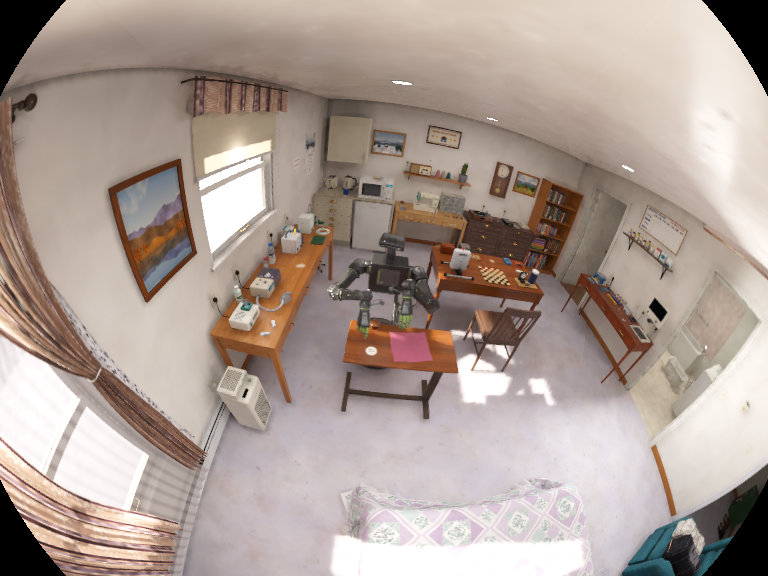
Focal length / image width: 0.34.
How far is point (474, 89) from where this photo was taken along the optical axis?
4.145ft

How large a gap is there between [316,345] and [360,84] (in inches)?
100.33

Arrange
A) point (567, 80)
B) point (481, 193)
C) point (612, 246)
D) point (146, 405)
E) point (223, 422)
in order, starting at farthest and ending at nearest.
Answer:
1. point (481, 193)
2. point (612, 246)
3. point (223, 422)
4. point (146, 405)
5. point (567, 80)

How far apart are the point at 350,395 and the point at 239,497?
1.299m

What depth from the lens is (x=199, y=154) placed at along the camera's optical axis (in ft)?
3.552

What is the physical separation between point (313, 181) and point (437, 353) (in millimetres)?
3137

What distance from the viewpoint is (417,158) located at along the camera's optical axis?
12.508 ft

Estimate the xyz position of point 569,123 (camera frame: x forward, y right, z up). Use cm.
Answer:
(120.7, 128.5, 114.0)

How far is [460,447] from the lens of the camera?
180.2cm

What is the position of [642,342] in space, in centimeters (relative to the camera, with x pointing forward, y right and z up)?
(194.7, 311.0, -65.6)

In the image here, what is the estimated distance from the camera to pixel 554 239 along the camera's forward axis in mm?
4249

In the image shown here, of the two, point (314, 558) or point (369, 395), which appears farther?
point (369, 395)

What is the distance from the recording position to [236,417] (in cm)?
159.0

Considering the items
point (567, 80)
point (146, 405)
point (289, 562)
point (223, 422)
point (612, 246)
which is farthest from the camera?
point (612, 246)

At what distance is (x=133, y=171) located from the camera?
2.184ft

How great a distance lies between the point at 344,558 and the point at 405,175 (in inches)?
186.61

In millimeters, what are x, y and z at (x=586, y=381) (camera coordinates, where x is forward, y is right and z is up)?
(2409, 2552, -1178)

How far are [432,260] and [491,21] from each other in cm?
260.7

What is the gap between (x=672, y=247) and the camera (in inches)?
68.45

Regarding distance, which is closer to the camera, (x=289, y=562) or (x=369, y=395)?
(x=289, y=562)

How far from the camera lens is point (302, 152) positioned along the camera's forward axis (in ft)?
9.301

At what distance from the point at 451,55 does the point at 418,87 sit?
1.127m

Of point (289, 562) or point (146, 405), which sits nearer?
point (146, 405)
